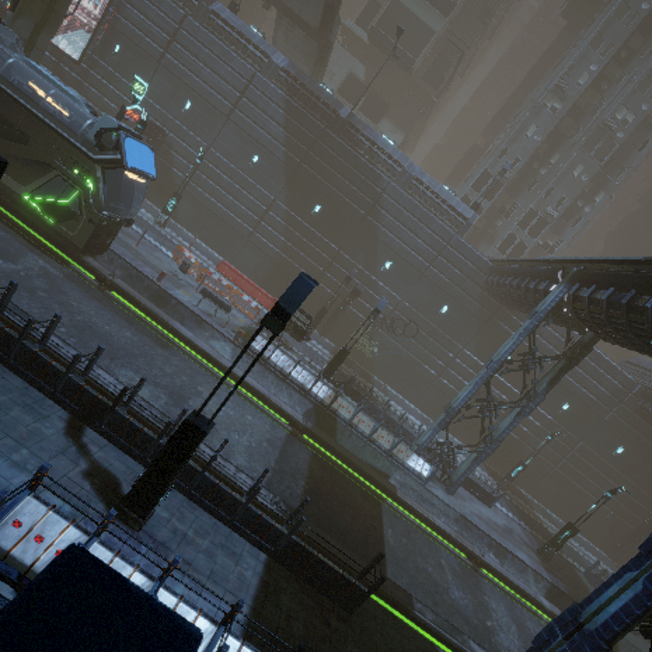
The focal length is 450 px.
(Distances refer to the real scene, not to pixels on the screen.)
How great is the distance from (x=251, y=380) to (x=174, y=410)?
4773 millimetres

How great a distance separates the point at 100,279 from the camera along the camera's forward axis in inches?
740

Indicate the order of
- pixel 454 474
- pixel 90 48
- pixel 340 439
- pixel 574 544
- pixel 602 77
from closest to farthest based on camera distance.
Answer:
pixel 340 439 → pixel 454 474 → pixel 574 544 → pixel 90 48 → pixel 602 77

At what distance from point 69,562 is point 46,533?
705cm

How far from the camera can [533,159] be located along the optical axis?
46.7m

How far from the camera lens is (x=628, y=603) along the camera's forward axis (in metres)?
8.04

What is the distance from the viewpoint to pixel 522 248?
46635 mm

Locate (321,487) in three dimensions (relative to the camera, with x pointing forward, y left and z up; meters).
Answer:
(16.61, 0.15, -6.17)

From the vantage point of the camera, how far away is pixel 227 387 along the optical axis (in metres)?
18.7

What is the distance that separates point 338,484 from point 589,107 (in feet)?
153

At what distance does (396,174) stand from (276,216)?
919 centimetres

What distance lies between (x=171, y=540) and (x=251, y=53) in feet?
111

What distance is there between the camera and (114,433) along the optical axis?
9719 millimetres

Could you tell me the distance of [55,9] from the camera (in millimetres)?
21753

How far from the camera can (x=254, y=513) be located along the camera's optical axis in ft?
31.9

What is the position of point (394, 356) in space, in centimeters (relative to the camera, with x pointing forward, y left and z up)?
(3501, -539, -253)

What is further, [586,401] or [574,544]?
[586,401]

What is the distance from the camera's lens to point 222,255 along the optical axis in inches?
1379

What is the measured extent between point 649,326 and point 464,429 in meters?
23.1

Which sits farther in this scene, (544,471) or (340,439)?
(544,471)

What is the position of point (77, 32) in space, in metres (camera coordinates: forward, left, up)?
(33.60, 17.58, 20.58)

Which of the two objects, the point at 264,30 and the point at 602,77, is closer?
the point at 602,77

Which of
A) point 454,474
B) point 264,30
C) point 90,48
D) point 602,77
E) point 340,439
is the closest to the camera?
point 340,439
